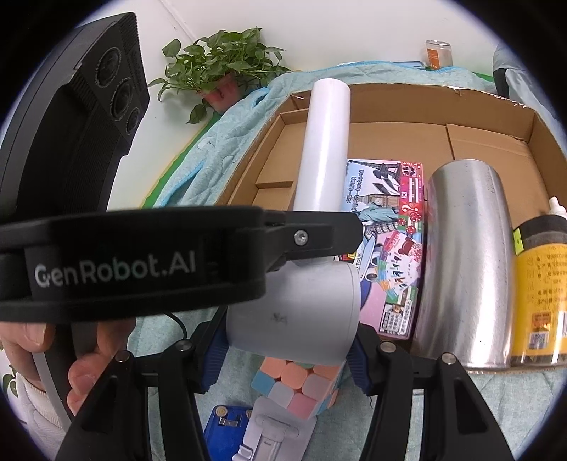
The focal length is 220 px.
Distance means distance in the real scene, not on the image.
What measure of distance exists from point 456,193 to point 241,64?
26.59 inches

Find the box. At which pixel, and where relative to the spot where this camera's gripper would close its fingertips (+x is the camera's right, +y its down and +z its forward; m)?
(400, 145), offset (0.150, -0.163, 0.103)

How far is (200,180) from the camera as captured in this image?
368mm

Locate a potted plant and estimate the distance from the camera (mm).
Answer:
(227, 60), 462 mm

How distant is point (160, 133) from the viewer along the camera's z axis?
57.4cm

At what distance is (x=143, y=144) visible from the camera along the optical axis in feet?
1.757

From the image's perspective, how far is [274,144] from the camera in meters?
0.278

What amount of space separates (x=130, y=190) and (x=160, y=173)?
12.7cm

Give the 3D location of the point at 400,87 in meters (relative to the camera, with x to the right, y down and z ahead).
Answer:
(0.164, -0.222, 0.216)

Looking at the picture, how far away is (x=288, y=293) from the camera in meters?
0.088

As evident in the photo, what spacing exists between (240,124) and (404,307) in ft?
1.549

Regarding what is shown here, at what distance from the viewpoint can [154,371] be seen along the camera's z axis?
6.1 cm

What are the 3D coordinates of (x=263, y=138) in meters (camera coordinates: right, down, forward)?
(-0.030, -0.141, 0.268)

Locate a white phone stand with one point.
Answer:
[273,433]

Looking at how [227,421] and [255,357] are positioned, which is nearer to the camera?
[227,421]

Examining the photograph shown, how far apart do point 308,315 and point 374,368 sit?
0.114 feet

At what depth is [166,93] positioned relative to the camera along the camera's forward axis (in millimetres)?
534

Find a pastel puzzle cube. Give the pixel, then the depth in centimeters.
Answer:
[298,387], 12.7 centimeters

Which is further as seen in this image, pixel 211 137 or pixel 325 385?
pixel 211 137

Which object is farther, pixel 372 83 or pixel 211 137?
pixel 211 137

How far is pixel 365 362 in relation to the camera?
0.068m
